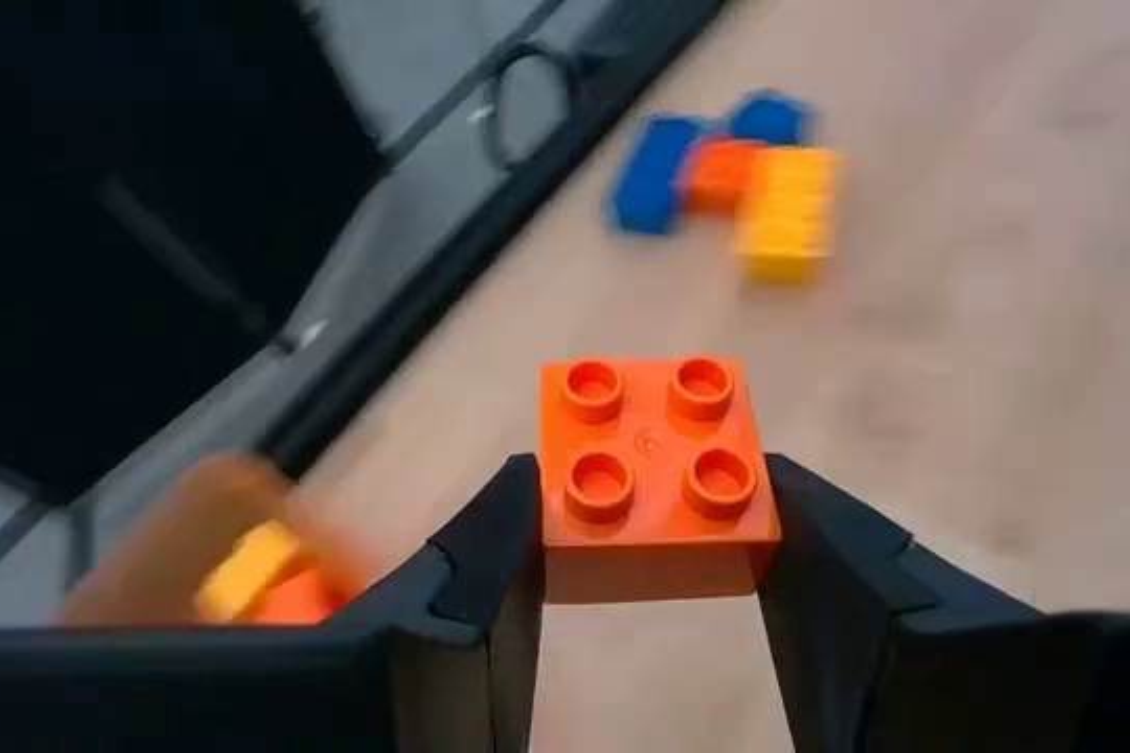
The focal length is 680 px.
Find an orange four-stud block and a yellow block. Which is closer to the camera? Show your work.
Orange four-stud block: at (662, 530), depth ≈ 9.1 cm
Yellow block: at (787, 201), depth ≈ 29.9 cm
Comparison: 9.1 < 29.9
Closer to the camera: orange four-stud block
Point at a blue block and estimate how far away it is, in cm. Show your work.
Location: (643, 201)
Edges: (625, 164), (677, 180)
Apparent size = √((677 - 625)² + (180 - 164)²) = 54 px
True size ≈ 2.7 cm
Distance from the camera = focal length · true size / apparent size = 680 · 2.7 / 54 = 34.0 cm
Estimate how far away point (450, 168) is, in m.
1.611
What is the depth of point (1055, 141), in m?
0.311
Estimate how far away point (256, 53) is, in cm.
122.7
